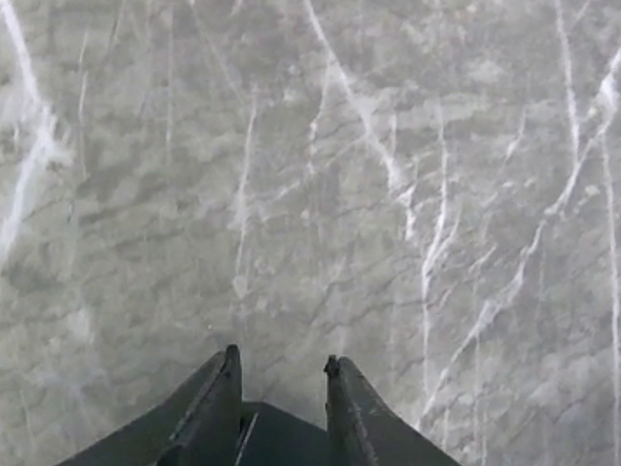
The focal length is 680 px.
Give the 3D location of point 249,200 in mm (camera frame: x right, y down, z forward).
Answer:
(-21, -11, 240)

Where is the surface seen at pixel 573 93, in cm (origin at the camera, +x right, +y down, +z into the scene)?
(12.4, -6.6, 32.7)

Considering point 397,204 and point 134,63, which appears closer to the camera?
point 134,63

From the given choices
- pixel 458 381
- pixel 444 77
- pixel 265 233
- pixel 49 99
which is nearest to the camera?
pixel 49 99

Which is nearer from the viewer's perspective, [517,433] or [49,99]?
[49,99]

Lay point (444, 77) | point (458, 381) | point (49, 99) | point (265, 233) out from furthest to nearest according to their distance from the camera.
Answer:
point (444, 77) > point (458, 381) > point (265, 233) > point (49, 99)

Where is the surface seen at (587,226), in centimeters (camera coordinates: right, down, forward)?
(12.7, -0.3, 31.3)

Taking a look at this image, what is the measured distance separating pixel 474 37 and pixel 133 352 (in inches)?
7.90

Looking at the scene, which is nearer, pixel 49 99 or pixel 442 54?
pixel 49 99

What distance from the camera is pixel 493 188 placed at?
292mm

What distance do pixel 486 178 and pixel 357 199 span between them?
2.58 inches

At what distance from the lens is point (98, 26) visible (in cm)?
22.9

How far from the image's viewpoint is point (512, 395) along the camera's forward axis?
0.895 feet

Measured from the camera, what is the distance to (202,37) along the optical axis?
0.246 m

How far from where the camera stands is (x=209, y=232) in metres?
0.230

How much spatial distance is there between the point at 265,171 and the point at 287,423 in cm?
9.1

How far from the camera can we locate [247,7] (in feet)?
0.842

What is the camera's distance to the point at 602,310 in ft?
1.005

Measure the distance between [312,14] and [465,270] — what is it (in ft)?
0.383

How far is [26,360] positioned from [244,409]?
0.066 meters

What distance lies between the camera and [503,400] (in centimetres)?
27.0

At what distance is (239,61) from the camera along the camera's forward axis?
9.85 inches

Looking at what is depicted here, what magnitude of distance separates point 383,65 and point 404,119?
0.076 ft
